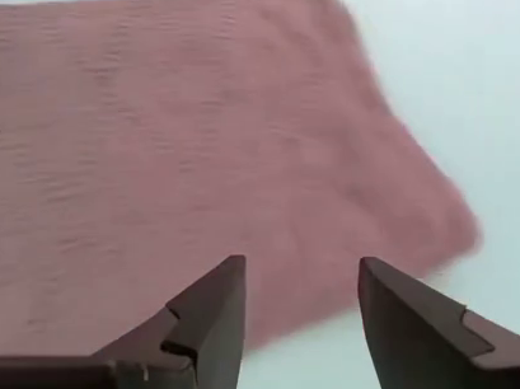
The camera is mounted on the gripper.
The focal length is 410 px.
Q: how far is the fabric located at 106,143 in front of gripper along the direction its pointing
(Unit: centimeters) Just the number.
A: 15.7
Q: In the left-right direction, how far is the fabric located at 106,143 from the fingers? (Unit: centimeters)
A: 10.8 to the left
